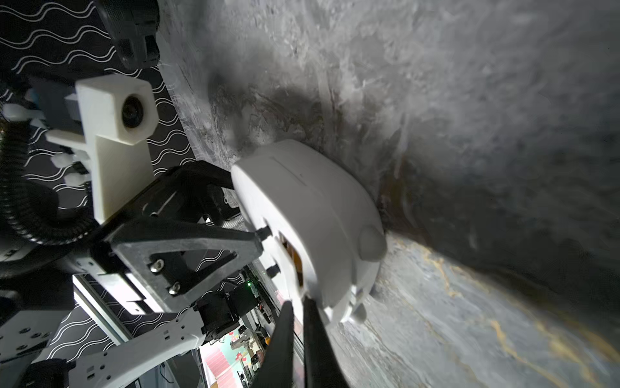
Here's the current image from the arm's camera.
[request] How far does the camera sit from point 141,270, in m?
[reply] 0.131 m
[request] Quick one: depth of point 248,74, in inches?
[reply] 5.8 in
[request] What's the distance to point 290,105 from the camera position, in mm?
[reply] 122 mm
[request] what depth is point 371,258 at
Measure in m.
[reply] 0.086 m
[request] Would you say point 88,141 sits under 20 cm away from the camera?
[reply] Yep
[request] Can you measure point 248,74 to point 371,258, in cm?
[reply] 13.3 cm
